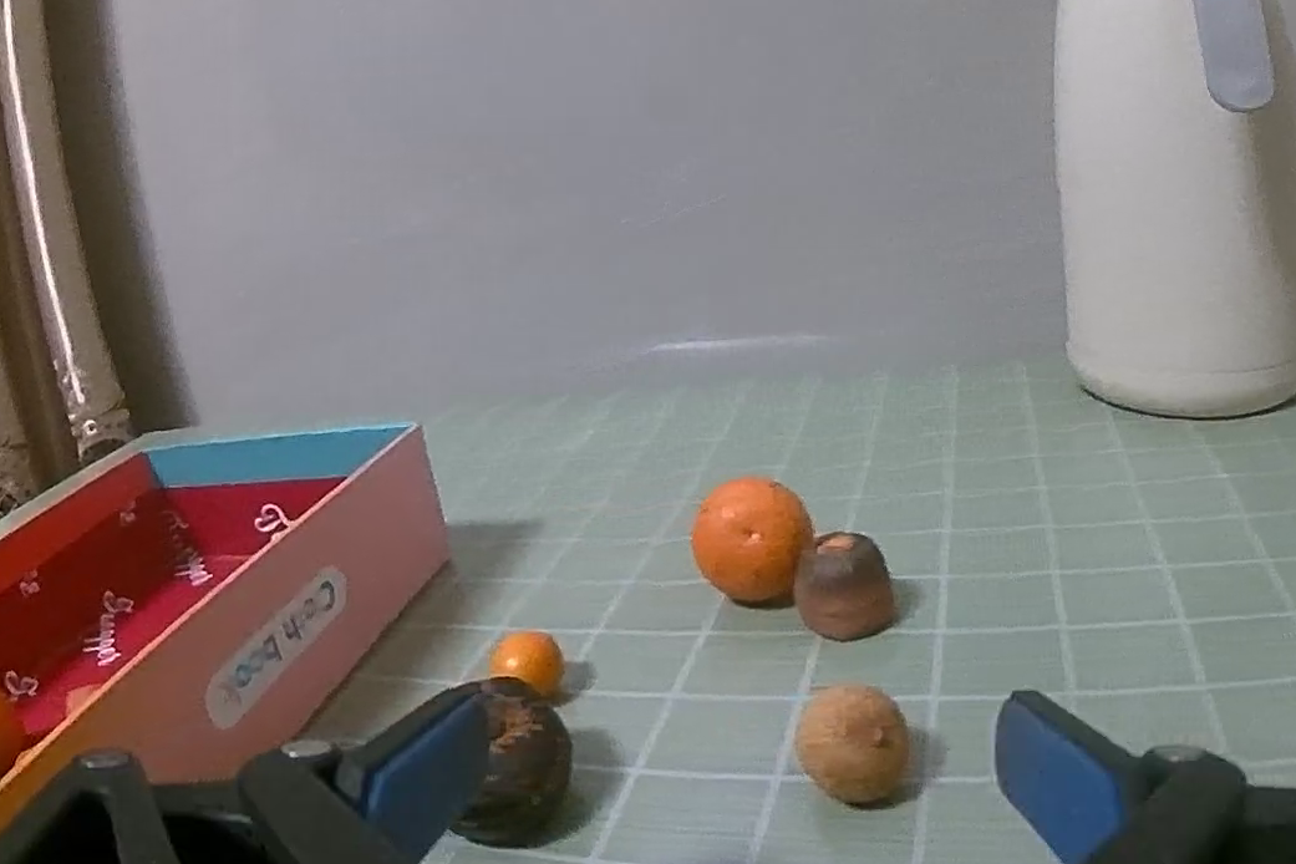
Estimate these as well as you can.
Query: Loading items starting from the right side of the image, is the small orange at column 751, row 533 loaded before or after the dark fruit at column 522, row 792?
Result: before
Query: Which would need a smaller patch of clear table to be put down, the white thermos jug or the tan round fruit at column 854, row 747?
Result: the tan round fruit
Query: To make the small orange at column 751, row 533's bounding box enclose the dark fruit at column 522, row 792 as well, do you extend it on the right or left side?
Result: left
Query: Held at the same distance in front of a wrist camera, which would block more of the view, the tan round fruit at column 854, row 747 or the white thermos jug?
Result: the white thermos jug
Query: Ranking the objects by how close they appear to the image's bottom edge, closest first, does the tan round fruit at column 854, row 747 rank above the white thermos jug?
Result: yes
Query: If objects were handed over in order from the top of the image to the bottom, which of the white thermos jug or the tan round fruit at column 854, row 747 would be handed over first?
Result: the white thermos jug
